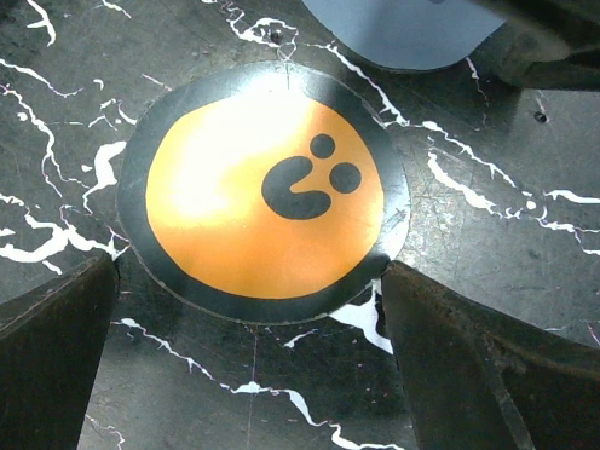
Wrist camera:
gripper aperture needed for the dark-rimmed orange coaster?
8.8 centimetres
